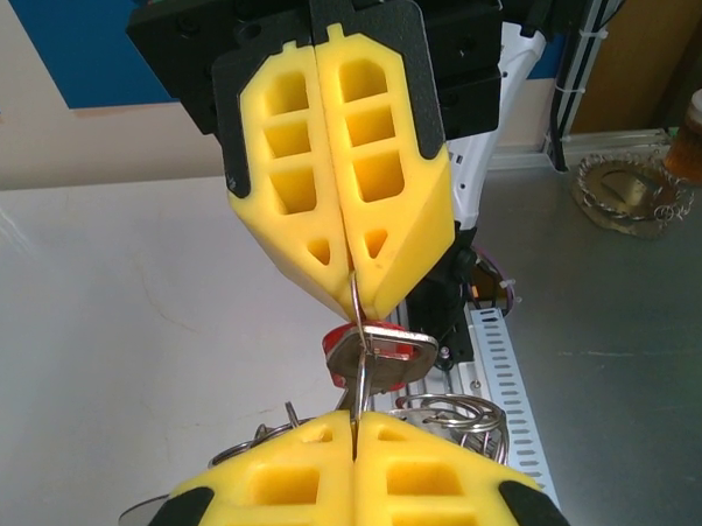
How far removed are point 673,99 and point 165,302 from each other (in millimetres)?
1068

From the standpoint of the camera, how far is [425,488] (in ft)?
0.241

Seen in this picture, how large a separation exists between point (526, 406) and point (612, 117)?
0.779 metres

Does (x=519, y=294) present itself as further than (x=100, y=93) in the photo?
No

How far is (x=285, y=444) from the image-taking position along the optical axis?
3.02 inches

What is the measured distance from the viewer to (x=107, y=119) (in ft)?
2.436

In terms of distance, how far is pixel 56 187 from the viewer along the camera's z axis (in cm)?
83.5

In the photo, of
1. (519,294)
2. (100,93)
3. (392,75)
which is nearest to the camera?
(392,75)

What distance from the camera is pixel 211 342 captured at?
1.891 feet

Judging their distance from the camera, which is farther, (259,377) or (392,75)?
(259,377)

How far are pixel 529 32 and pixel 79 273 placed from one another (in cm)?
65.2

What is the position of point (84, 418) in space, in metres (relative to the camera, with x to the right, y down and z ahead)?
(-0.305, 0.178, 0.518)

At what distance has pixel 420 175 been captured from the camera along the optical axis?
9.8 cm

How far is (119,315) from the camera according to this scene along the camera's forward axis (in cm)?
61.2

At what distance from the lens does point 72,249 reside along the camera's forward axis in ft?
2.295

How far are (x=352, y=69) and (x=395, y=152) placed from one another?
24 millimetres

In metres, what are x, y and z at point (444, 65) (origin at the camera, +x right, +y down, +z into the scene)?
(0.029, -0.061, 0.142)
